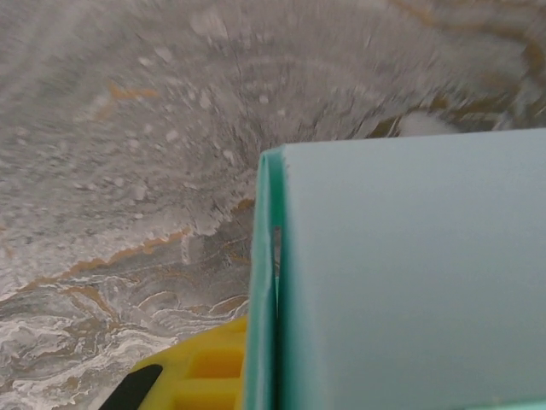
Comparing point (335, 278) with point (59, 25), the object at greater depth is point (59, 25).
A straight line from point (59, 25) to point (240, 54) would be 52 mm long.
Of point (88, 244) and point (240, 54), nearest the camera position is point (240, 54).
